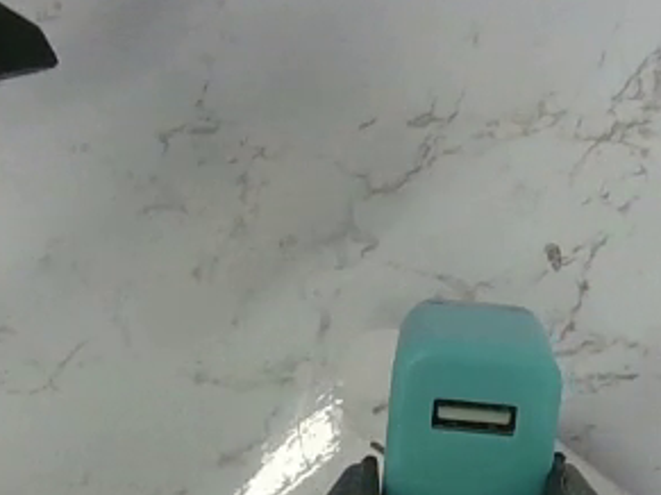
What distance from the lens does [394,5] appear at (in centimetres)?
36.2

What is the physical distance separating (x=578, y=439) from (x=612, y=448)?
13mm

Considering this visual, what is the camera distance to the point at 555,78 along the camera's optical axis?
34.4cm

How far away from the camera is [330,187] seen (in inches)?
13.59

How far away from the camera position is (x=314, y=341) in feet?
1.082

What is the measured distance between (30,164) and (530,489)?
0.284 m

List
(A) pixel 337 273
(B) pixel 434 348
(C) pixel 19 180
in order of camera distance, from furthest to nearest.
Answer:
(C) pixel 19 180
(A) pixel 337 273
(B) pixel 434 348

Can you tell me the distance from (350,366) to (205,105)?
11.7cm

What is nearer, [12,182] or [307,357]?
[307,357]

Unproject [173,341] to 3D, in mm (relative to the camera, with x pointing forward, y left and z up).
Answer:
(337, 57, -35)

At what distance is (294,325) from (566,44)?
5.96 inches

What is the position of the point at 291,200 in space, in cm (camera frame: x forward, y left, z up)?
(34.6, 1.4, 1.7)

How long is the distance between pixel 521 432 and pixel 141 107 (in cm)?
26.9

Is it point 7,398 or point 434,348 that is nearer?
point 434,348

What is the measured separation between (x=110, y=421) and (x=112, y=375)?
0.65 inches

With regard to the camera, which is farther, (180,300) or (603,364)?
(180,300)

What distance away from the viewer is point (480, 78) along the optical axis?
0.349 metres

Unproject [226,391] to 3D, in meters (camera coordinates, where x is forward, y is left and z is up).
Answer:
(0.329, 0.037, -0.053)

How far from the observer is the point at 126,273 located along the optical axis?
0.347 meters

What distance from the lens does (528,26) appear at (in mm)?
352

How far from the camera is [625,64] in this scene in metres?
0.342

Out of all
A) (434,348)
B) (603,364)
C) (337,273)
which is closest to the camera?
(434,348)

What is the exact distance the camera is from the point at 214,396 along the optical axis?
33.0cm
